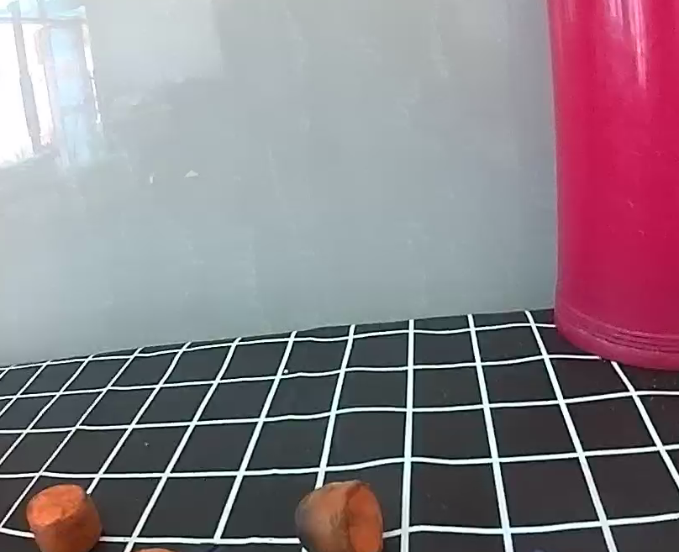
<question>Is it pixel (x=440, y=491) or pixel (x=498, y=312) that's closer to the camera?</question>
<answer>pixel (x=440, y=491)</answer>
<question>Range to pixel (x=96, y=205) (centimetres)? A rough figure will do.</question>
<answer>45 cm</answer>
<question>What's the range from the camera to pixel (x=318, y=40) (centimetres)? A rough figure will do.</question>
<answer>40 cm</answer>
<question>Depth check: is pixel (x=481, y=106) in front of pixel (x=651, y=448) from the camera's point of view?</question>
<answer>no</answer>
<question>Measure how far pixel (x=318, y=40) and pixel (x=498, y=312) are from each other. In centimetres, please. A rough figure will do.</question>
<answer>23 cm</answer>
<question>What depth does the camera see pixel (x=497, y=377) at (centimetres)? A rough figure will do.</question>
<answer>33 cm</answer>
